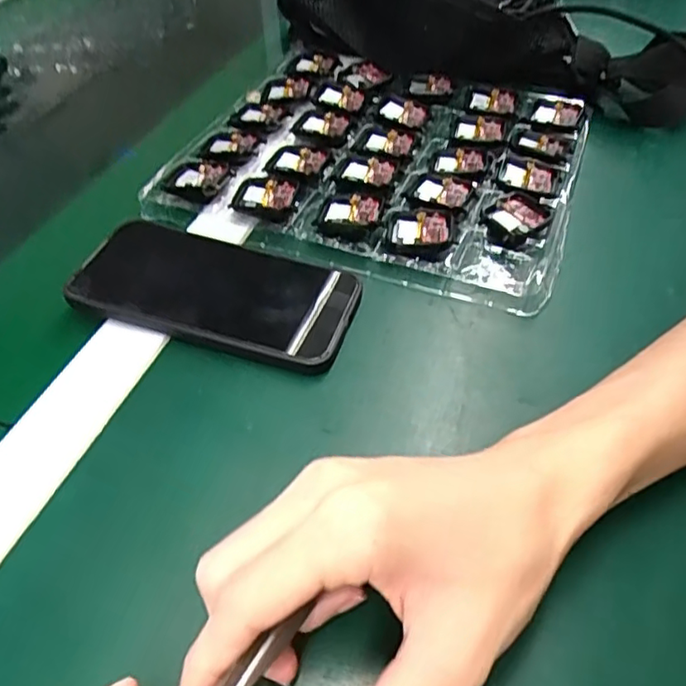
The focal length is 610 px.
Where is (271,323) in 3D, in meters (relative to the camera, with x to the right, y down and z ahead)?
(-0.041, -0.011, 0.349)

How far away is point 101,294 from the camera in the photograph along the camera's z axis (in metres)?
0.357

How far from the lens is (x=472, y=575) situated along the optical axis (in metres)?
0.202

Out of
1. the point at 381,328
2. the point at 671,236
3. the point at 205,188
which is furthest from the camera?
the point at 671,236

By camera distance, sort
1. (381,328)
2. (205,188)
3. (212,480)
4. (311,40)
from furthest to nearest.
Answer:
(311,40) → (205,188) → (381,328) → (212,480)

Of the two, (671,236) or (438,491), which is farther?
(671,236)

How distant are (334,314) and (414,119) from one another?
0.237m

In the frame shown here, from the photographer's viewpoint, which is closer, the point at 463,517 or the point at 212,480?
the point at 463,517

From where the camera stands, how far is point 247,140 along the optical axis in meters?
0.482

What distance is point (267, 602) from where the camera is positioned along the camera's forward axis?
0.644 ft

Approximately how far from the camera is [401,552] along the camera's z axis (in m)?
0.197

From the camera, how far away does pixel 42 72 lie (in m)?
0.940

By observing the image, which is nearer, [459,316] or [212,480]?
[212,480]

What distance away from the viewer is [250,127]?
0.496 m

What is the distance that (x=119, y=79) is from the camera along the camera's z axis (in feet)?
3.234

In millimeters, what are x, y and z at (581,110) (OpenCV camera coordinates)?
(198, -193, 508)

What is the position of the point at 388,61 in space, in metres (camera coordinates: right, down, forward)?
(0.046, -0.279, 0.618)

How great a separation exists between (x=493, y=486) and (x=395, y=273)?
19.2 cm

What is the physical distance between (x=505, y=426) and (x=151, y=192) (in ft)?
0.959

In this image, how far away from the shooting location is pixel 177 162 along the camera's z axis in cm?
46.7

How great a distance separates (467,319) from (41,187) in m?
0.943

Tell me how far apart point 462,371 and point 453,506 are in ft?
0.447
